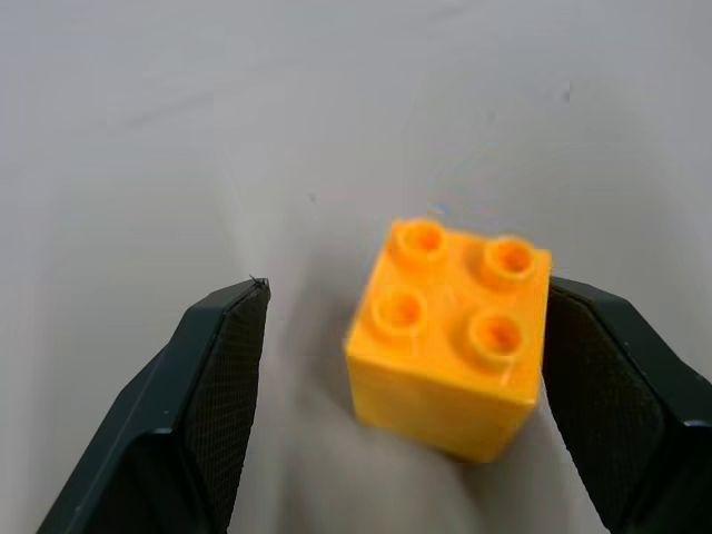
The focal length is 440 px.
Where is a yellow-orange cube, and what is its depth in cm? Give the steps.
Location: (446, 338)
Endpoints: (362, 301), (541, 366)
Span in the image = sqrt((541 - 362)^2 + (366 - 301)^2) = 190 px
True span ≈ 3.1 cm
Depth = focal length * true span / span in the image = 440 * 3.1 / 190 = 7.2 cm
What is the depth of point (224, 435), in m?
0.07
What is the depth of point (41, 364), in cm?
11.3
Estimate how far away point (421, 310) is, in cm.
7.5
